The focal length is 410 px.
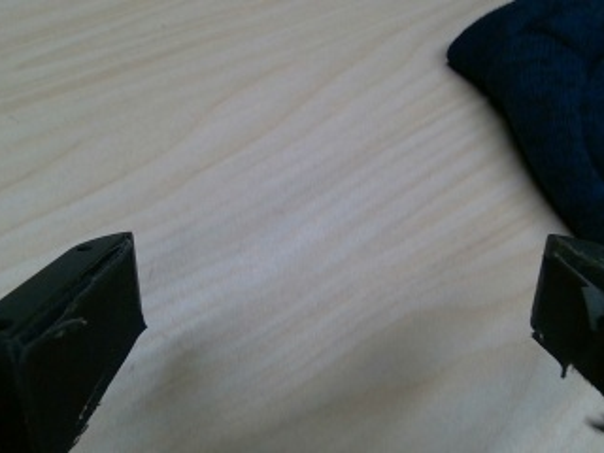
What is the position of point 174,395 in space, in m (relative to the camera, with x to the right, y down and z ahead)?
(-0.034, 0.045, 0.108)

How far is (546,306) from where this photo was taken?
0.274 ft

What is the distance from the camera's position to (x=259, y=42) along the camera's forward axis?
6.89 inches

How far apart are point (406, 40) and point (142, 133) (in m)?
0.12

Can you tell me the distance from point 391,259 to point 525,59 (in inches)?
3.56

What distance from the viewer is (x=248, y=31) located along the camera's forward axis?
17.8 centimetres

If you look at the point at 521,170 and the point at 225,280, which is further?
the point at 521,170

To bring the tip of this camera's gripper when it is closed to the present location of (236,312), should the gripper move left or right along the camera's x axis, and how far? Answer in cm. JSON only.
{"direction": "left", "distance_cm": 2.8}

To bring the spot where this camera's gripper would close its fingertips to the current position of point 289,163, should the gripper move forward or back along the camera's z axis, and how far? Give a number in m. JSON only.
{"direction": "forward", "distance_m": 0.033}

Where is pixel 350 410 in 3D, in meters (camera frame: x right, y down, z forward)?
(0.013, 0.050, 0.110)

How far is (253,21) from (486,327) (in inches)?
6.11

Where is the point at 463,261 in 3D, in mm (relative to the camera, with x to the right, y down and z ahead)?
(52, 11, 133)

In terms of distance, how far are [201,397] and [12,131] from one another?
0.12 m

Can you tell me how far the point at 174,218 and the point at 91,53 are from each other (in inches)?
3.39

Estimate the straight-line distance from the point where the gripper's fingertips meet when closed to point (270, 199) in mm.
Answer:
36

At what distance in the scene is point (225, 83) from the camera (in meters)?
0.16

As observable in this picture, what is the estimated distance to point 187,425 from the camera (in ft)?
0.34

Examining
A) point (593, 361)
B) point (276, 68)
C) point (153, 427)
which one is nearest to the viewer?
point (593, 361)

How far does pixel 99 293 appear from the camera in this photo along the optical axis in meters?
0.07

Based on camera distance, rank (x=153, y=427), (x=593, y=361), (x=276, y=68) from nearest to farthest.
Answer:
(x=593, y=361) → (x=153, y=427) → (x=276, y=68)

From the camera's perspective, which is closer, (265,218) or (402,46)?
(265,218)

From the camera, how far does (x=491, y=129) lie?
16.2 centimetres

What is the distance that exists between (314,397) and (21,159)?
0.407 ft

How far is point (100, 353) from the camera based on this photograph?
0.07m

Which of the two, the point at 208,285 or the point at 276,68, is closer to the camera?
the point at 208,285

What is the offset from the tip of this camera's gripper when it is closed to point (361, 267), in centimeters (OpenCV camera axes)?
(1.0, 0.5, 1.6)

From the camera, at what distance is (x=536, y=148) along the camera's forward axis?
0.473ft
